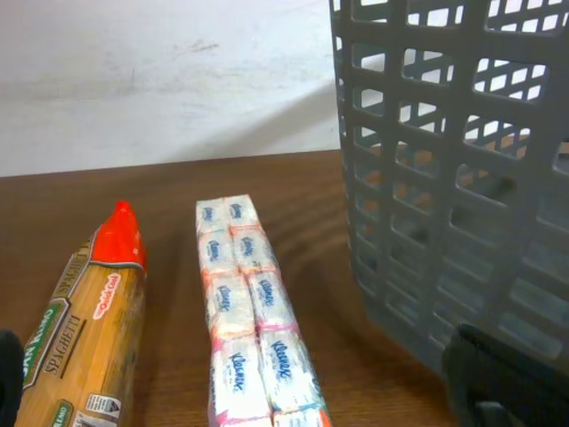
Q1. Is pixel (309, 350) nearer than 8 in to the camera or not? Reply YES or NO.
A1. NO.

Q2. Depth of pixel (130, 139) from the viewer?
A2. 23.6 in.

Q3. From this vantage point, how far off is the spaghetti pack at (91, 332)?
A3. 10.7 in.

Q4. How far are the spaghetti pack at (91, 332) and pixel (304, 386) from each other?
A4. 6.6 in.

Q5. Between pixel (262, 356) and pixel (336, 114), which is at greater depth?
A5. Pixel (336, 114).

